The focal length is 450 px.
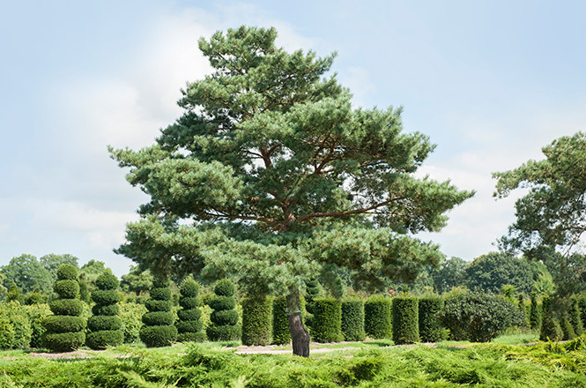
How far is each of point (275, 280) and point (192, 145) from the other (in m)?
4.81

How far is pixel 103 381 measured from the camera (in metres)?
3.23

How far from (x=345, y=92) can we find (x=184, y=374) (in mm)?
10261

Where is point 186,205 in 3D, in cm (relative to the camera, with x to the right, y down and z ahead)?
(-259, 27, 1098)

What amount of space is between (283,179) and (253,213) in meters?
1.29

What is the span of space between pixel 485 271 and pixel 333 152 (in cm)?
5465

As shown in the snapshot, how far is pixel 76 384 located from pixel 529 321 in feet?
77.8

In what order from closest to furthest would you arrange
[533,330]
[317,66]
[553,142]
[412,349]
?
[412,349] < [317,66] < [553,142] < [533,330]

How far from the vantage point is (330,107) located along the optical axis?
9.23 metres

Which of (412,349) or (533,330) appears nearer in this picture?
(412,349)

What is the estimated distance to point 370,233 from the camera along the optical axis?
9.70 metres

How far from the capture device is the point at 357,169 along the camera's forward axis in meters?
10.7

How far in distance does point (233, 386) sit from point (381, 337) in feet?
59.8

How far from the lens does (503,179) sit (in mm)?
17672

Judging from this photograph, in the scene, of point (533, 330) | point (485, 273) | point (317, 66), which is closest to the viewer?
point (317, 66)

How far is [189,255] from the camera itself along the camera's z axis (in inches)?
412

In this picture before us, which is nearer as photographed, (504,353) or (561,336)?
(504,353)

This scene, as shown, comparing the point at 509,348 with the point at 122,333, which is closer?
the point at 509,348

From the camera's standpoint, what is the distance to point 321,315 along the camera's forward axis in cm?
1888

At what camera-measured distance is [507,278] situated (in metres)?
55.3

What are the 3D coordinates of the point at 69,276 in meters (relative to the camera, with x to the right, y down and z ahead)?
(-8.60, 3.16, 17.38)

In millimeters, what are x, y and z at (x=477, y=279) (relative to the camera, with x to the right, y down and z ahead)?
(23943, 11055, 58812)

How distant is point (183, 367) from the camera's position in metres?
3.14
